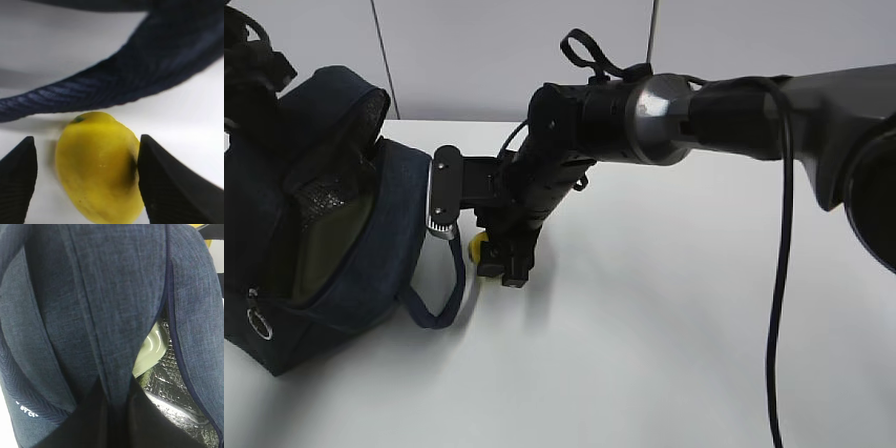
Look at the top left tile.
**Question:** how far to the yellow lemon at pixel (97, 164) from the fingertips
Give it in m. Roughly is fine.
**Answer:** Around 0.01 meters.

